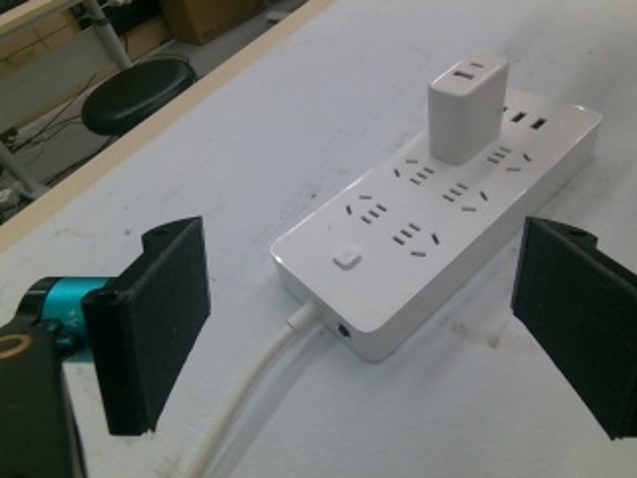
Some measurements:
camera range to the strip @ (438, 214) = 9.5 inches
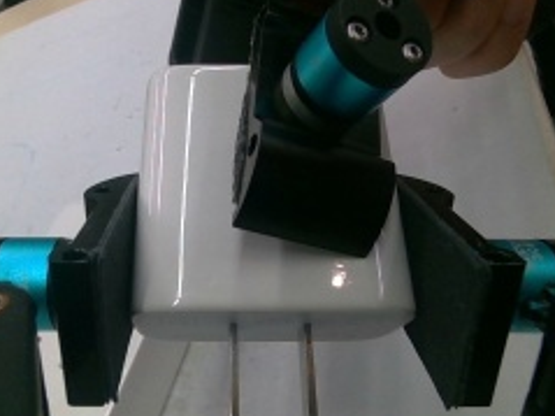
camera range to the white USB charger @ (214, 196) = 3.7 inches
